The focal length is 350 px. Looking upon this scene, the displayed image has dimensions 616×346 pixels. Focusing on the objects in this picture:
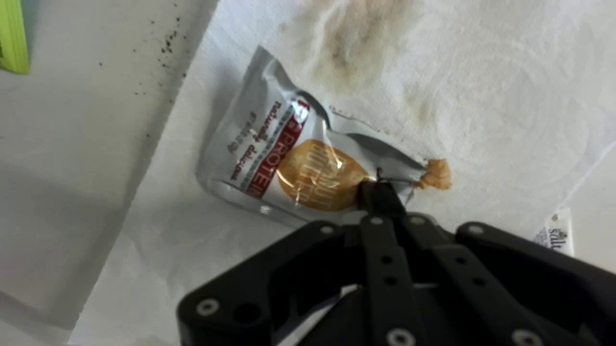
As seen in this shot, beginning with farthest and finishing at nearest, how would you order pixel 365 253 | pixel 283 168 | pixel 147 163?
pixel 147 163 > pixel 283 168 > pixel 365 253

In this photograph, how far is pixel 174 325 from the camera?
0.079 metres

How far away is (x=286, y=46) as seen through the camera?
15.6cm

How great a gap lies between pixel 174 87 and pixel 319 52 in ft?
0.222

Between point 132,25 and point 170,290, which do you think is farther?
point 170,290

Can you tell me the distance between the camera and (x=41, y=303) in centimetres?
19.3

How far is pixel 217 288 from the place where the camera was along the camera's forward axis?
3.70 inches

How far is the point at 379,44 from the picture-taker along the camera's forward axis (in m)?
0.155

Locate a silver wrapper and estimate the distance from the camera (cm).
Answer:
[298,158], 14.9 cm

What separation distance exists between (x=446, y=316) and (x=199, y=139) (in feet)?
0.423

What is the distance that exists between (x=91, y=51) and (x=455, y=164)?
17.4cm

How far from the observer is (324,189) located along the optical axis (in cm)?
15.3

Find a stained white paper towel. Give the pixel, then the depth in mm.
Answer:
[163,250], 178 mm

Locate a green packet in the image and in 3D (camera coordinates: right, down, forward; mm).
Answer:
(12, 38), at (-127, -58, 151)

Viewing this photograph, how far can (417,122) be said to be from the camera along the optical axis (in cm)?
16.2

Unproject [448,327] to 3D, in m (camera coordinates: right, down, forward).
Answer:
(0.032, 0.036, 0.082)

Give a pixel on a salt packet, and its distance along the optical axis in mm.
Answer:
[558, 232], 177 mm

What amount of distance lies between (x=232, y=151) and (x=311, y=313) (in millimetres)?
74

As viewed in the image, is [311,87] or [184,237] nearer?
[311,87]

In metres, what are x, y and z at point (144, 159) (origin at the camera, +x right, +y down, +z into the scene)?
(-0.080, -0.008, 0.170)

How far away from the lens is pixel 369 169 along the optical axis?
6.13 inches
